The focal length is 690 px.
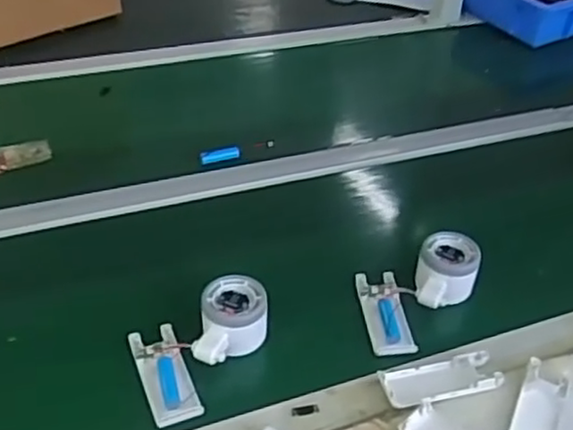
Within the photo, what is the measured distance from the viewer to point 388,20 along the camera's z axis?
126.8 cm

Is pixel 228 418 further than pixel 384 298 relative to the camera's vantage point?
No

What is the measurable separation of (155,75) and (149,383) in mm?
540

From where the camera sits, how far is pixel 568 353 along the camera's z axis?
2.037 feet

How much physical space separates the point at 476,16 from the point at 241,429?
0.895 metres

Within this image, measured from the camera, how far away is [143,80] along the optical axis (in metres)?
1.003

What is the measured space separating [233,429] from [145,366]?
0.341ft

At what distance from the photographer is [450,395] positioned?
1.898 ft

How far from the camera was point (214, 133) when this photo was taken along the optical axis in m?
1.047

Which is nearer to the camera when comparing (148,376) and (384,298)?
(148,376)

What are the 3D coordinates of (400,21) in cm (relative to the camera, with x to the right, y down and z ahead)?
(20.7, -35.0, 125.6)

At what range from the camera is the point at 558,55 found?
1.196 meters

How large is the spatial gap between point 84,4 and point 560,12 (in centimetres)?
77.2

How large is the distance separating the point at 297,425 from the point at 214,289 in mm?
143

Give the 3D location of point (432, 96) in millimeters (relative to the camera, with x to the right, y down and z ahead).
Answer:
(280, -227, 1317)

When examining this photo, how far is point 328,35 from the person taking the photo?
1300 millimetres

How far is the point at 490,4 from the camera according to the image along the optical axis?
1.172 metres

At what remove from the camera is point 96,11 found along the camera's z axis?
1.127 meters

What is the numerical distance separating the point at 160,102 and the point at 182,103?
0.033 m

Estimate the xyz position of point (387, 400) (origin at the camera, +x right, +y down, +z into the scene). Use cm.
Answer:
(8.8, 16.1, 59.0)
